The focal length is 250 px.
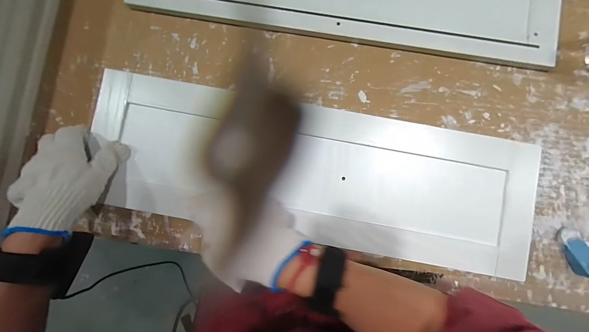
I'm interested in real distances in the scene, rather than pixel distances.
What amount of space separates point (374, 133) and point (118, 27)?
1.242ft

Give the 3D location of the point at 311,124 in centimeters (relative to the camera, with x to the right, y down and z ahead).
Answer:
(2.2, -5.5, 32.7)

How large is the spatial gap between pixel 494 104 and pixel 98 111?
0.539 meters

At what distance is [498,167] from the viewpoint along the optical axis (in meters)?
0.330

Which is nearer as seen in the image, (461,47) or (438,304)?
(438,304)

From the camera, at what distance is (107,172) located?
0.988ft

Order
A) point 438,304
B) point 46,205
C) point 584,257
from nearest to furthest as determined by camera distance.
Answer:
1. point 438,304
2. point 46,205
3. point 584,257

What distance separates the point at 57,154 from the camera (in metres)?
0.279

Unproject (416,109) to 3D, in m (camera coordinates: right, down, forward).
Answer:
(0.172, -0.080, 0.347)

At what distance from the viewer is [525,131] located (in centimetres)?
34.3

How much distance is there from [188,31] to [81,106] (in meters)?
0.177

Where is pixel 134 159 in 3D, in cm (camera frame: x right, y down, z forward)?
(-21.3, -0.8, 33.1)

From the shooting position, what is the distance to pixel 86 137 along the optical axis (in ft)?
1.038

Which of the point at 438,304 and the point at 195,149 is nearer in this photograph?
the point at 438,304

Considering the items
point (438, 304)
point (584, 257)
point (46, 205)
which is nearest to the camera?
point (438, 304)

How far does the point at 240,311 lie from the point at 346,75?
32.8cm

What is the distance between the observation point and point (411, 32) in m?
0.353

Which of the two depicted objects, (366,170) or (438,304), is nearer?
(438,304)

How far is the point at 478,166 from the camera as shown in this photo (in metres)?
0.334

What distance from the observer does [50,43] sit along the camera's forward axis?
32.3cm

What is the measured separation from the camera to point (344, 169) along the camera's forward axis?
333mm

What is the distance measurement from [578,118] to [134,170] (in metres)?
0.615

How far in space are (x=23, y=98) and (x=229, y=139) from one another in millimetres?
257
